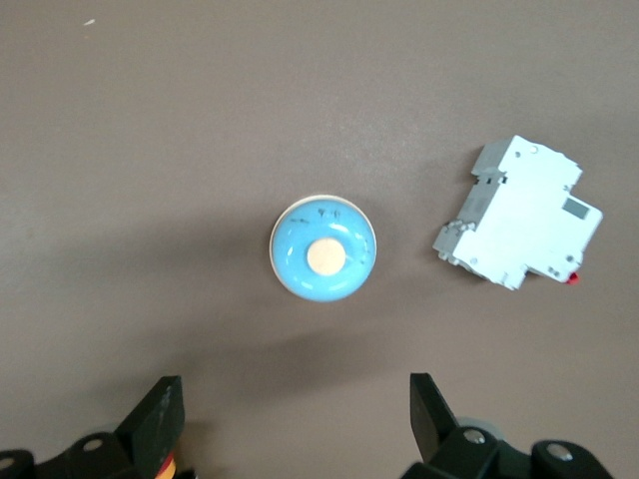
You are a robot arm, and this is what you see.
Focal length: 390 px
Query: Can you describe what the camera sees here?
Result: A round, glossy blue object with a pale centre and a pale rim sits on a plain brownish-grey surface, with a light grey circuit breaker to its right. The black fingers of a gripper reach in from the bottom corners.
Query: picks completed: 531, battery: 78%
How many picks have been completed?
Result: 531 picks
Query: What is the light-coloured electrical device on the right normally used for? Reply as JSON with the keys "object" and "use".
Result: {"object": "circuit breaker", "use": "cutting off the current in an electrical circuit when there is an overload or short circuit"}
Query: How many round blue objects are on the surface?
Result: Just one
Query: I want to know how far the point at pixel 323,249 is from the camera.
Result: about 200 mm
